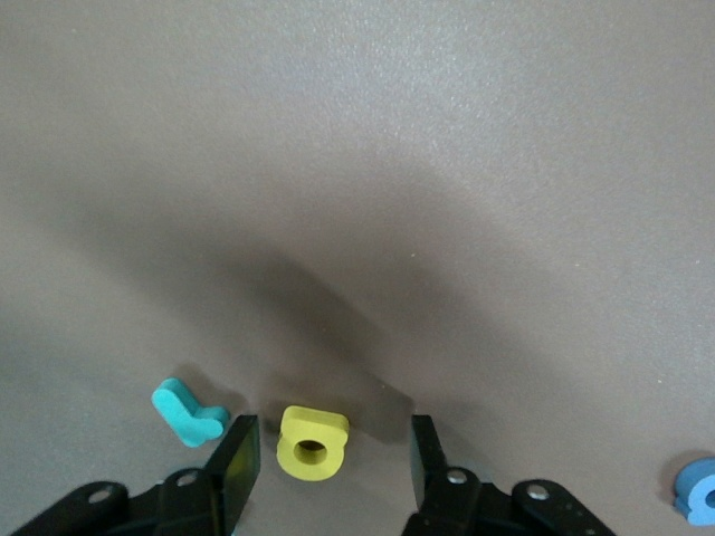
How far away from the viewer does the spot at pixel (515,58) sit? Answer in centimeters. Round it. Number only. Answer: 12
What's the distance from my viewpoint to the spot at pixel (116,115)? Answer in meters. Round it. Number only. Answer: 0.13
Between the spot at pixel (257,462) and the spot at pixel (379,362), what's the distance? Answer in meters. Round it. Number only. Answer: 0.06
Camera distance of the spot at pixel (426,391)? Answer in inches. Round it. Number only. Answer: 6
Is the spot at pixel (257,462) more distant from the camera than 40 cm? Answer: no
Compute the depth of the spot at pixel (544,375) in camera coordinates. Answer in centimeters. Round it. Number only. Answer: 15
